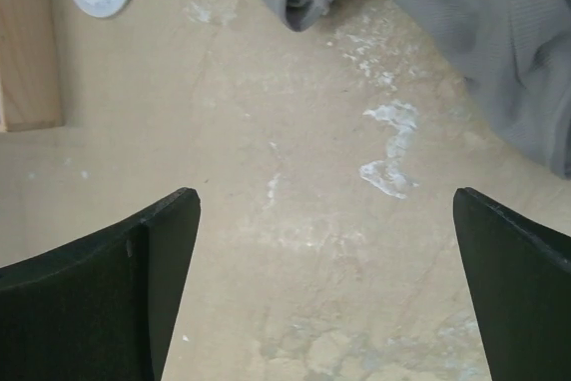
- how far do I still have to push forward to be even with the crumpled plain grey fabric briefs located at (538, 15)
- around 8.0 centimetres
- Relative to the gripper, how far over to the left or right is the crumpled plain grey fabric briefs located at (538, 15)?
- right by 9.1 centimetres
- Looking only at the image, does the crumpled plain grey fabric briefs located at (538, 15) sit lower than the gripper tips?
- no
